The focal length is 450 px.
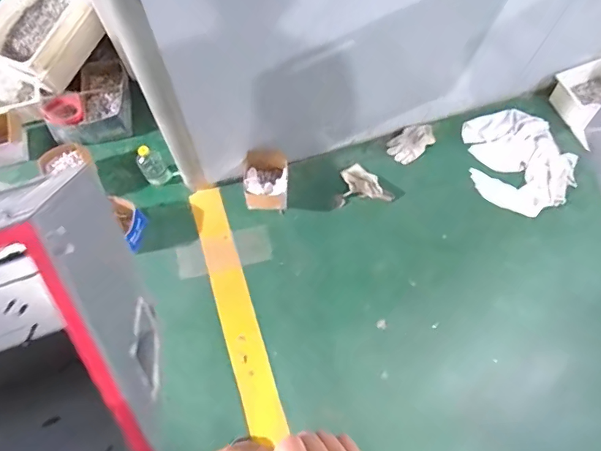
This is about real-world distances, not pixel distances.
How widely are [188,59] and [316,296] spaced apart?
2.498 feet

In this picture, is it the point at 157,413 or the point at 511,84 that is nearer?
the point at 157,413

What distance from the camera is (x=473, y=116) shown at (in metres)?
1.624

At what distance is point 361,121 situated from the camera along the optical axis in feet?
4.851

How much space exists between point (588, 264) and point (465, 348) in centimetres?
50.4

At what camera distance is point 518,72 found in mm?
1521

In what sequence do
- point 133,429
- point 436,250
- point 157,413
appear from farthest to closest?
1. point 436,250
2. point 157,413
3. point 133,429

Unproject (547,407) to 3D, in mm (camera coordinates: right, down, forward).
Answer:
(699, 516, 1271)

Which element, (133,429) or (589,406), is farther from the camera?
(589,406)

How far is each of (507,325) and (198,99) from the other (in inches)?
44.42

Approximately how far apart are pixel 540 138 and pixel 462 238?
46.4 centimetres

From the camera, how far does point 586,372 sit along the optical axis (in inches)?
52.47

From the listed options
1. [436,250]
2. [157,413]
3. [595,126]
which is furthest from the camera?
[436,250]

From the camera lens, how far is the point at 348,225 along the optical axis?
4.696 feet

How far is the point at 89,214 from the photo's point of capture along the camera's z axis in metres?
0.619

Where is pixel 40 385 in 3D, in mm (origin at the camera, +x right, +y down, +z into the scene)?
(-433, 266, 746)

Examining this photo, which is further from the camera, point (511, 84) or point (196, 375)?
point (511, 84)

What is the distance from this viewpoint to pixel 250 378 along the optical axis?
49.87 inches

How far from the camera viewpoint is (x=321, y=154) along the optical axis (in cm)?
154.9

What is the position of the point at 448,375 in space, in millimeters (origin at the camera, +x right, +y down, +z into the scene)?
(423, 429, 1284)

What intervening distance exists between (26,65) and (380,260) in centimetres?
122.0

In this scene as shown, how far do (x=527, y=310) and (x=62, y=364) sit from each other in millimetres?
1278

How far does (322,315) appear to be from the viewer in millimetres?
1372
